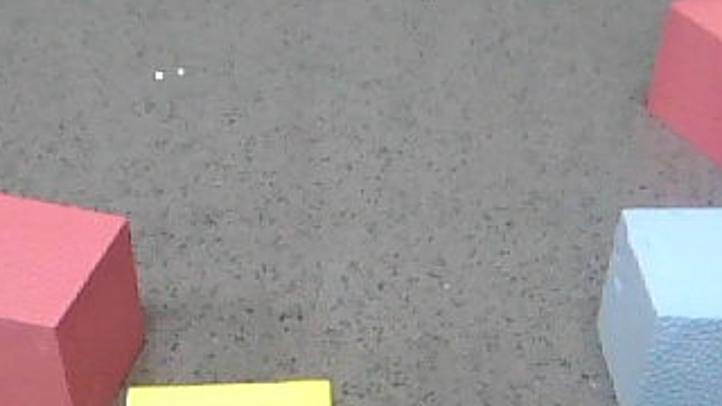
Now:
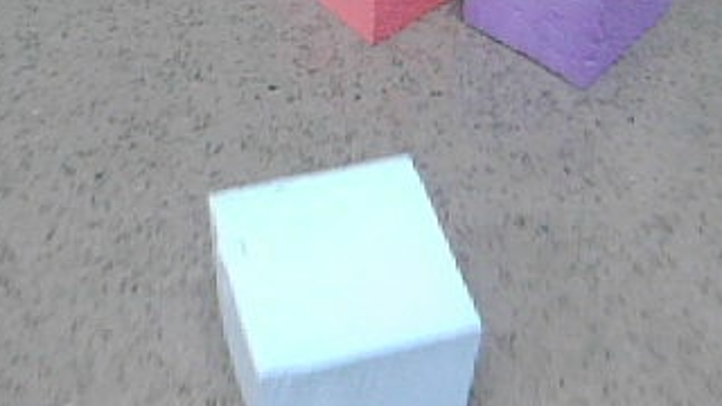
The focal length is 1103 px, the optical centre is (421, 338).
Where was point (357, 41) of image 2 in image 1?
[712, 166]
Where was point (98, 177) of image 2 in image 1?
[507, 224]
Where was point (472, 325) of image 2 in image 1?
out of view
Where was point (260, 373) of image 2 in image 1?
[659, 316]
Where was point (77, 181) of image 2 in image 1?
[493, 225]
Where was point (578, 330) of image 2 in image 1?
out of view
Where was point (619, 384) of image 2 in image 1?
out of view
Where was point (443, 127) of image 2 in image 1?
out of view
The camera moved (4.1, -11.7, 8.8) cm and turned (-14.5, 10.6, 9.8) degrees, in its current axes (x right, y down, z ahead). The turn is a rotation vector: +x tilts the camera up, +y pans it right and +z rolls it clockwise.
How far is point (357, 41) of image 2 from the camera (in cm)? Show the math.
Match in image 1: (712, 166)
Lens distortion: small
Corrected for the turn = (712, 166) rotated by (14.5, -10.6, -9.8) degrees = (456, -161)
Parallax in y = -161 - 41 = -202 px
Pixels from centre = -161 - 338 = -499 px
Depth = (focal length * move down - pixels from centre * move ahead) / parallax = (1103 * (-11.7) - (-499) * 8.8) / (-202) = (-12905.1 - (-4391.2)) / (-202) = -8513.9 / (-202) = 42.1 cm
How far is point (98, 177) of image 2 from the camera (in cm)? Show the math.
Match in image 1: (507, 224)
Lens distortion: small
Corrected for the turn = (507, 224) rotated by (14.5, -10.6, -9.8) degrees = (254, -69)
Parallax in y = -69 - 177 = -246 px
Pixels from centre = -69 - 338 = -407 px
Depth = (focal length * move down - pixels from centre * move ahead) / parallax = (1103 * (-11.7) - (-407) * 8.8) / (-246) = (-12905.1 - (-3581.6)) / (-246) = -9323.5 / (-246) = 37.9 cm
